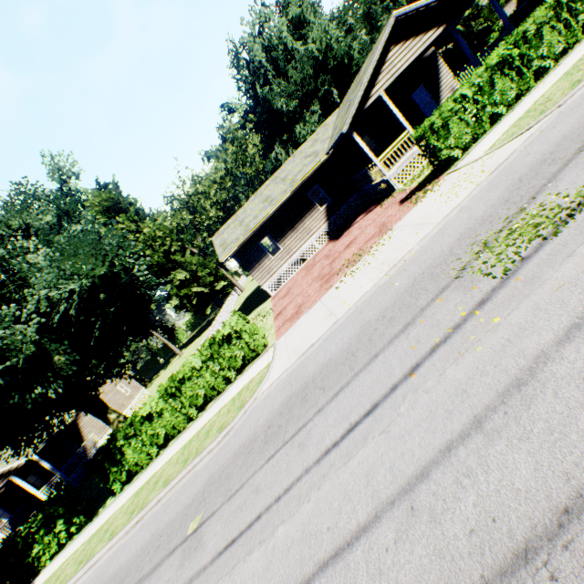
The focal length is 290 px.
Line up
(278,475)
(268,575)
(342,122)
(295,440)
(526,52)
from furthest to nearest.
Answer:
(342,122), (526,52), (295,440), (278,475), (268,575)

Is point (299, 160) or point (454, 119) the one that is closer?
point (454, 119)

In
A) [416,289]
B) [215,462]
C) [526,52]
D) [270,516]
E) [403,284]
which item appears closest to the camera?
[270,516]

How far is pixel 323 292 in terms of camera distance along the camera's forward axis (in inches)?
505

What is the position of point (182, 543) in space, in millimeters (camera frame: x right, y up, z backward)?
(-2467, -5640, -6551)

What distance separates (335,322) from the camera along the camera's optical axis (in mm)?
9250

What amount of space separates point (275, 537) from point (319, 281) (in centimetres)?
1116

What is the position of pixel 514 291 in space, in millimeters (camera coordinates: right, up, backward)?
(3600, 7, -4730)

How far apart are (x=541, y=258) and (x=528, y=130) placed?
22.7 feet

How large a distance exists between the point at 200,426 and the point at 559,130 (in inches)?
580

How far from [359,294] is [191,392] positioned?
850 centimetres

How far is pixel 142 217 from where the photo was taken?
43.6 meters

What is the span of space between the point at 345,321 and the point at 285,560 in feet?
18.6

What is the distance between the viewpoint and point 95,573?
890cm

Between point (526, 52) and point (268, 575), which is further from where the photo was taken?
point (526, 52)

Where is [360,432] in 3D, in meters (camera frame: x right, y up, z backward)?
(1.17, -2.38, -4.96)

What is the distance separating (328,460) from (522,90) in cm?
1563

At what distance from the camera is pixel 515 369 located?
3.76m

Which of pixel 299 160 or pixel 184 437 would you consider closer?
pixel 184 437

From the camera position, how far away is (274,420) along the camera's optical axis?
7.53m

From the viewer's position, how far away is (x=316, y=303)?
12.4 metres

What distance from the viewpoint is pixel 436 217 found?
938 centimetres

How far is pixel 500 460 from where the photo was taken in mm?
3123
